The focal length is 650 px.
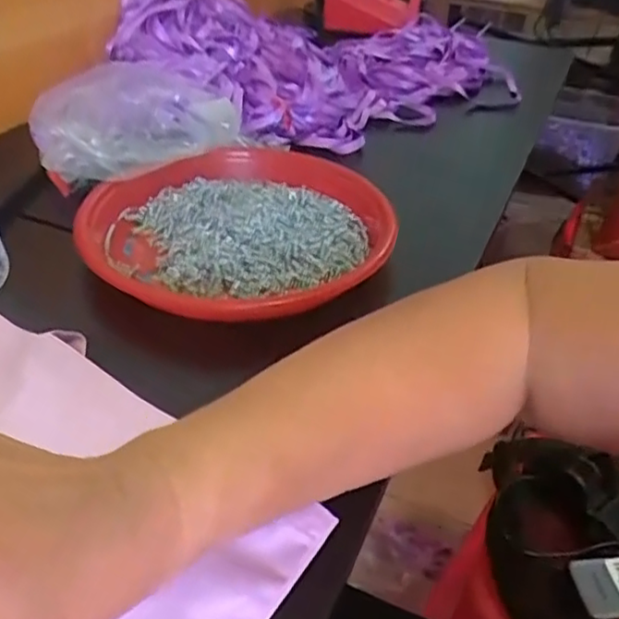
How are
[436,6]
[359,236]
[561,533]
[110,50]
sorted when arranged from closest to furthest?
[359,236] < [561,533] < [110,50] < [436,6]

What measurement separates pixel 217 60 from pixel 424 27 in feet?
1.241

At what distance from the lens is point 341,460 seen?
0.281m

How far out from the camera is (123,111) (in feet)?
1.937

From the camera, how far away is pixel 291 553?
11.78 inches

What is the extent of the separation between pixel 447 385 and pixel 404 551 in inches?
36.03

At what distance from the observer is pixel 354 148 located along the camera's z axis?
26.02 inches

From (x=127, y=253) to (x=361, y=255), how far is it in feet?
0.587

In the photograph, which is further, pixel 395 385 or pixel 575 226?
pixel 575 226

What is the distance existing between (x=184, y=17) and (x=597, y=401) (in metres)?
0.664

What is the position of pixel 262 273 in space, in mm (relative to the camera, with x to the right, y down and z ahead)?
(-34, -26, 468)

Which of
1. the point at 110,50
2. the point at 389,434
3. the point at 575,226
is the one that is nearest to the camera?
the point at 389,434

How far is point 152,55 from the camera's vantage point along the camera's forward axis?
2.394ft

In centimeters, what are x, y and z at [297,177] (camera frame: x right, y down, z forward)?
(-1.1, -11.9, 58.7)

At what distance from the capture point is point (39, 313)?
47.9 cm

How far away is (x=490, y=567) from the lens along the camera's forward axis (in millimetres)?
595

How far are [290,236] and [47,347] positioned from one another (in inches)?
7.80

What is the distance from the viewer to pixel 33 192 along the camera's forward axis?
21.71 inches

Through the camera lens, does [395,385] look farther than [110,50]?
No

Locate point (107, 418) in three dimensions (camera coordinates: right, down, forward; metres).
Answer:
(-0.110, 0.059, 0.353)

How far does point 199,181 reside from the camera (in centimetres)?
56.9

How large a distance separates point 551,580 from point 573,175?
168.0 centimetres
